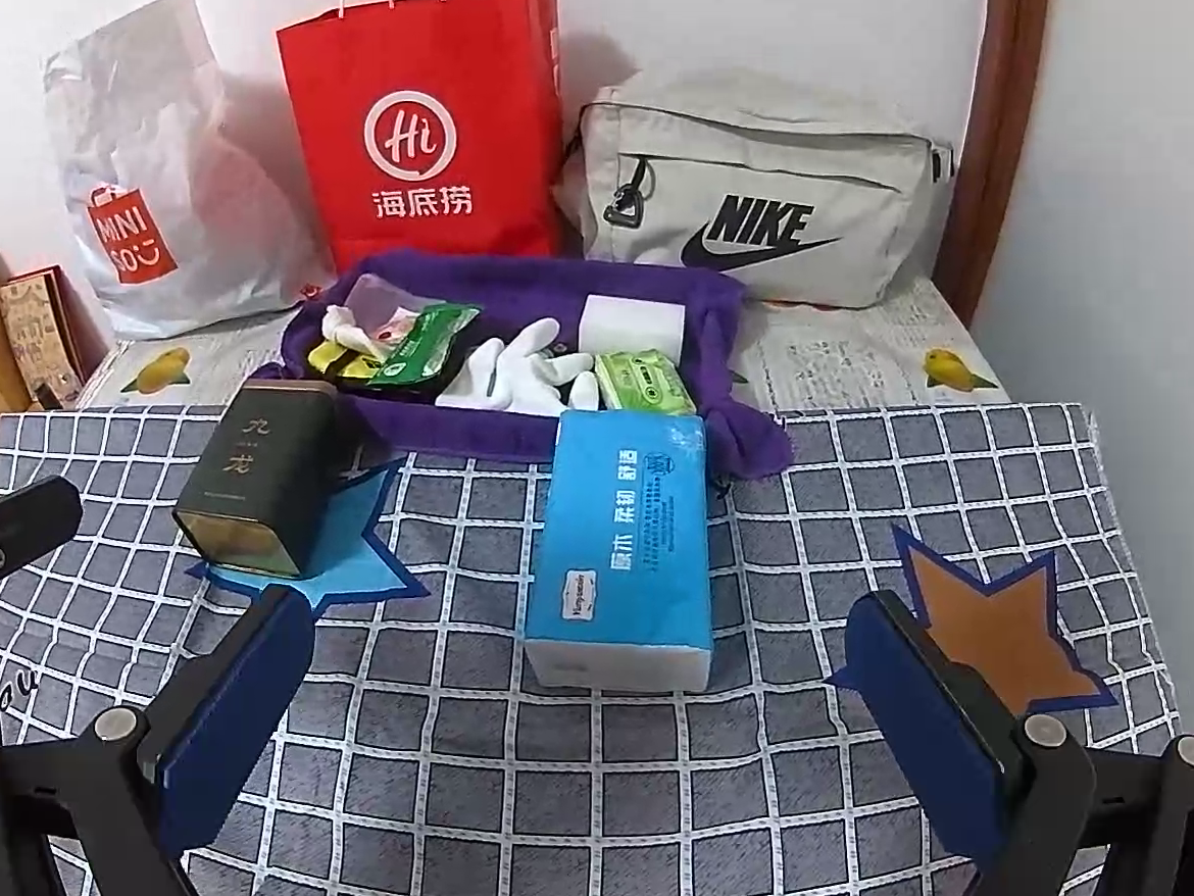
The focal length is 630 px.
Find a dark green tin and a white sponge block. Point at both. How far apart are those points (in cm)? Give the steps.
Dark green tin: at (262, 488), depth ≈ 33.3 cm
White sponge block: at (632, 325), depth ≈ 48.1 cm
Offset across the image ≈ 25.2 cm
Depth offset = 48.1 - 33.3 = 14.8 cm
Straight-line distance = sqrt(offset across the image^2 + depth offset^2) = sqrt(25.2^2 + 14.8^2) = 29.2 cm
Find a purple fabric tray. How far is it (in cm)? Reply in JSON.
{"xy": [500, 431], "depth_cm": 41.1}
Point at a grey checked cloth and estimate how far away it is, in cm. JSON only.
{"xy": [568, 820], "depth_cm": 25.5}
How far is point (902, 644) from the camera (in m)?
0.085
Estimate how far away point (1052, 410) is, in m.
0.402
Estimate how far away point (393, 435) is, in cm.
42.5
